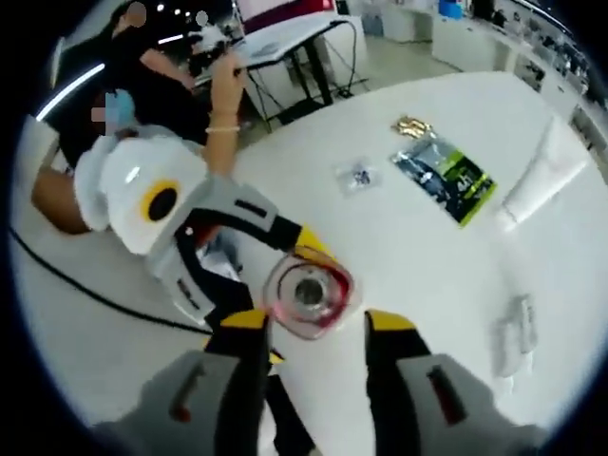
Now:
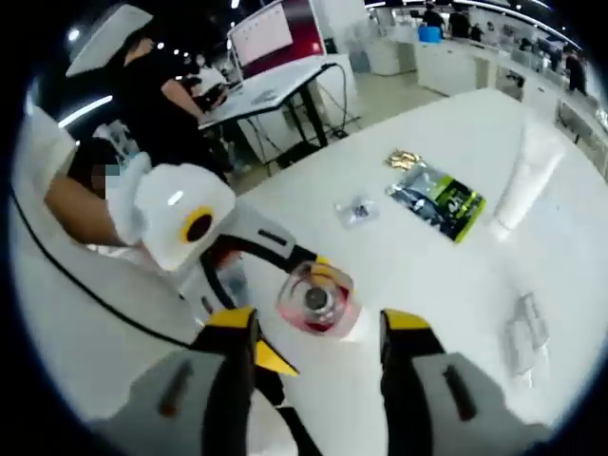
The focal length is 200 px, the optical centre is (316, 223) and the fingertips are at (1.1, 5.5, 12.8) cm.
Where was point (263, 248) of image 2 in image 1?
[242, 220]
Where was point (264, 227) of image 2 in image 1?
[241, 197]
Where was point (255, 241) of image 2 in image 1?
[232, 213]
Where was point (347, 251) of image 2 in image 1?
[346, 220]
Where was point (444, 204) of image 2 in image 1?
[452, 181]
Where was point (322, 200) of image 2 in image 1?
[320, 163]
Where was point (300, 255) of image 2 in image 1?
[283, 229]
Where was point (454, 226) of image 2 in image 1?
[461, 206]
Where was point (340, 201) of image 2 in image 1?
[340, 165]
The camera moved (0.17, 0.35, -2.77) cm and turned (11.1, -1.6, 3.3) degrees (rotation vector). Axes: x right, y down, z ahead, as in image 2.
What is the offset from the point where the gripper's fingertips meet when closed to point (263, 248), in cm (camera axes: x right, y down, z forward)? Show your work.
Same point in image 1: (242, 220)
Lens distortion: too large to triangulate
Depth ≈ 17.0 cm
Right of the camera = (x - centre x) · depth / focal length = (263 - 316) · 17.0 / 200 = -4.5 cm
Down from the camera = (y - centre y) · depth / focal length = (248 - 223) · 17.0 / 200 = 2.1 cm
From the fingertips = (right, down, depth) - fingertips = (-4.5, 2.1, 17.0) - (1.1, 5.5, 12.8) = (-5.6, -3.4, 4.2) cm
Would the fingertips close on that exact spot? no
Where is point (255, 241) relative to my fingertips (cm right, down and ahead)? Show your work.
Same point in image 1: (232, 213)
Lens distortion: too large to triangulate
Depth ≈ 16.6 cm
Right of the camera ≈ -5.3 cm
Down from the camera ≈ 1.6 cm
From the fingertips = (right, down, depth) - fingertips = (-5.3, 1.6, 16.6) - (1.1, 5.5, 12.8) = (-6.4, -3.9, 3.8) cm
Would the fingertips close on that exact spot? no
